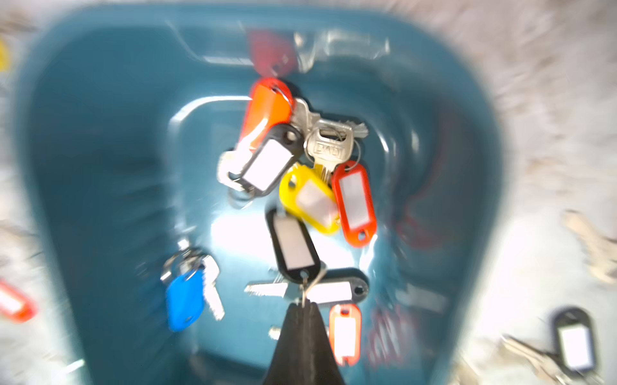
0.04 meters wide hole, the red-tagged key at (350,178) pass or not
yes
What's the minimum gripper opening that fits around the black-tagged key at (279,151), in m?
around 0.019 meters
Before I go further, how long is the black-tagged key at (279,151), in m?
around 0.043 meters
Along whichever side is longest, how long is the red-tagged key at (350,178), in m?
around 0.048 meters
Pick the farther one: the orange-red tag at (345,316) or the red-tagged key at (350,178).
the orange-red tag
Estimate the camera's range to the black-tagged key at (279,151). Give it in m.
around 0.119 meters
